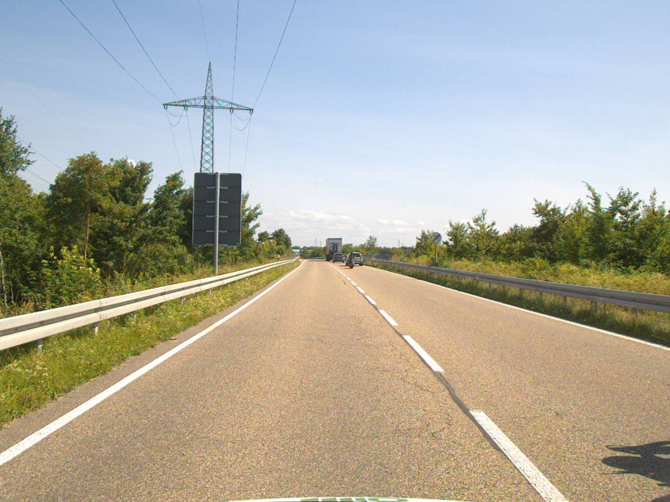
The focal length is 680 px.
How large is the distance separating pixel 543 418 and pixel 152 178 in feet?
114

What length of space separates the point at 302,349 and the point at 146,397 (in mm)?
3971

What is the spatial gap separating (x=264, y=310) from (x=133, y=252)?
20.5 meters

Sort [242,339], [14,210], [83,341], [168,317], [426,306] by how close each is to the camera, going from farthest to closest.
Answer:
[14,210]
[426,306]
[168,317]
[242,339]
[83,341]

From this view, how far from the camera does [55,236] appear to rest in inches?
1271

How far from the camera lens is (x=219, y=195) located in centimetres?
3170

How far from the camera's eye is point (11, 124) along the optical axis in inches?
1017

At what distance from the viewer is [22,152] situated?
1015 inches

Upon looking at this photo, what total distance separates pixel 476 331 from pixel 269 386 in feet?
22.2

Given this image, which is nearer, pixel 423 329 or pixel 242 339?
pixel 242 339

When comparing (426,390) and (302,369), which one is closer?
(426,390)

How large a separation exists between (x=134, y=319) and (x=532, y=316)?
980cm

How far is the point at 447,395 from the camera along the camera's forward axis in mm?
7380

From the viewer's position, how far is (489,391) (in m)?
7.54

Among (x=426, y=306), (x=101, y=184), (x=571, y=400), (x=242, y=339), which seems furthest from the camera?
(x=101, y=184)

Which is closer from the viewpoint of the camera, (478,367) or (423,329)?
(478,367)

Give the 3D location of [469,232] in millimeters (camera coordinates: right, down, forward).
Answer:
(12531, -1616, 63506)

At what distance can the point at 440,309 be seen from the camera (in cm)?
1878

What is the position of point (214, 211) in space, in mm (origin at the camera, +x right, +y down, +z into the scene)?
(-5716, -1795, 31844)

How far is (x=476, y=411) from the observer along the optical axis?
6.53 m

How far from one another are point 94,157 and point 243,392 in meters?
24.6

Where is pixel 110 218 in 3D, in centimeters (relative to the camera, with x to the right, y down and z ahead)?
(-1028, -142, 3076)

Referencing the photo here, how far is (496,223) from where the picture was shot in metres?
56.5
